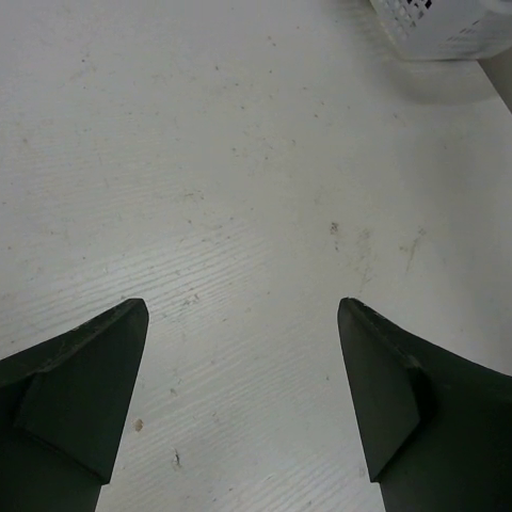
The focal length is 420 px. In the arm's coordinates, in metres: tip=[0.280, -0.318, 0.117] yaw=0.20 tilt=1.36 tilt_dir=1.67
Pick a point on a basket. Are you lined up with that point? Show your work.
Basket: pixel (426, 29)
Going straight down, the gripper lands at: (165, 364)
Gap right in the image ≈ 0.223 m
Gap up in the image ≈ 0.352 m
Image right, in the arm's axes = (cos(yaw), sin(yaw)) = (cos(0.20), sin(0.20)) = (0.980, 0.199)
Image up, in the arm's axes = (-sin(yaw), cos(yaw)) = (-0.199, 0.980)
Move = gap right * image right + gap up * image up = 0.223 * (0.980, 0.199) + 0.352 * (-0.199, 0.980) = (0.148, 0.389) m
New position = tip + move = (0.280, -0.318) + (0.148, 0.389) = (0.428, 0.071) m
Distance to move = sqrt(0.148^2 + 0.389^2) = 0.416 m
Lined up (within 0.02 m)? 0.416 >= 0.02, so no
